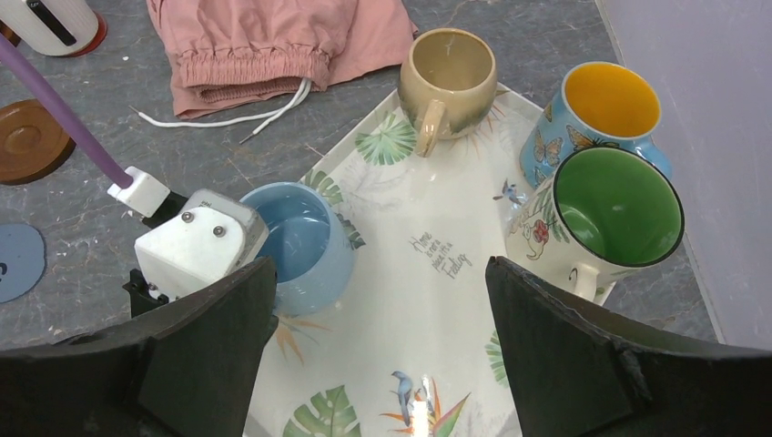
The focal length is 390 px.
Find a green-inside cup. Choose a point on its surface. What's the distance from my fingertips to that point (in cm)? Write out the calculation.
Where the fingertips would meet: at (379, 264), depth ≈ 15.0 cm
Green-inside cup: at (620, 211), depth ≈ 35.3 cm
Ahead = object depth - fingertip depth = 35.3 - 15.0 = 20.3 cm
Right of the fingertips ≈ 21.5 cm
Down from the fingertips ≈ -2.4 cm
Distance = sqrt(ahead^2 + right^2 + down^2) = sqrt(20.3^2 + 21.5^2 + (-2.4)^2) = 29.7 cm
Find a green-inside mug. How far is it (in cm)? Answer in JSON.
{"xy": [599, 222], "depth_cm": 38.3}
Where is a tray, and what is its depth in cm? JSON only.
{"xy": [403, 337], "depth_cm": 36.2}
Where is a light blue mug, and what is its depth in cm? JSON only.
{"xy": [602, 111], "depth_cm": 37.1}
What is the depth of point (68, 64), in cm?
49.6
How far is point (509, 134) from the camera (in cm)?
45.3
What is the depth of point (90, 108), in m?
0.47
